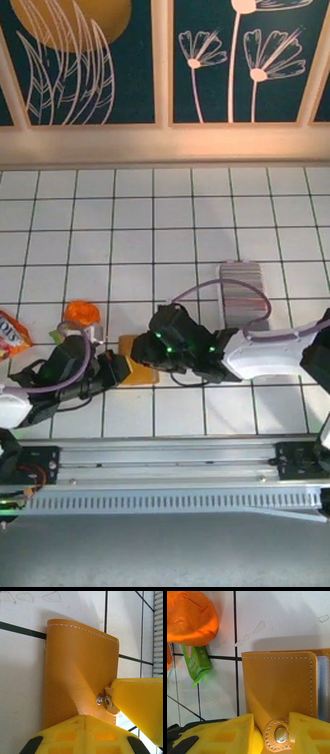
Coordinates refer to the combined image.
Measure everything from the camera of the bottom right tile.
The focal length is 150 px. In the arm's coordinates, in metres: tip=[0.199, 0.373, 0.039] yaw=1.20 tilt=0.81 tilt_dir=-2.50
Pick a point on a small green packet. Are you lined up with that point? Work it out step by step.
Small green packet: at (196, 664)
Where the gripper would land if lowered straight down: (275, 718)
Gap right in the picture ~ -0.132 m
Gap up in the picture ~ 0.034 m
Picture right, in the arm's axes = (cos(yaw), sin(yaw)) = (cos(1.20), sin(1.20)) = (0.362, 0.932)
Picture up, in the arm's axes = (-sin(yaw), cos(yaw)) = (-0.932, 0.362)
Move = gap right * picture right + gap up * picture up = -0.132 * (0.362, 0.932) + 0.034 * (-0.932, 0.362) = (-0.079, -0.111) m
New position = tip + move = (0.199, 0.373) + (-0.079, -0.111) = (0.120, 0.262) m
Distance to move = sqrt((-0.079)**2 + (-0.111)**2) = 0.136 m
Lined up (within 0.02 m)? 0.136 >= 0.02, so no
